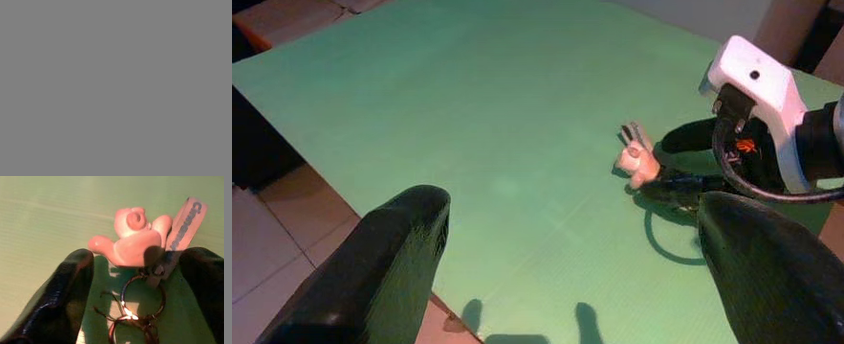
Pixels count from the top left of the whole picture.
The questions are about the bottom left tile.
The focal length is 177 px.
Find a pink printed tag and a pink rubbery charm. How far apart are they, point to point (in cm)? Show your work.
Pink printed tag: at (186, 223), depth ≈ 10.7 cm
Pink rubbery charm: at (131, 239), depth ≈ 9.4 cm
Offset across the image ≈ 3.5 cm
Depth offset = 10.7 − 9.4 = 1.3 cm
Distance = √(offset across the image² + depth offset²) = √(3.5² + 1.3²) = 3.7 cm
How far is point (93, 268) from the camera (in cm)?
9.9
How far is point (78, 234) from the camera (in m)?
0.123
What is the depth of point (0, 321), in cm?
10.0
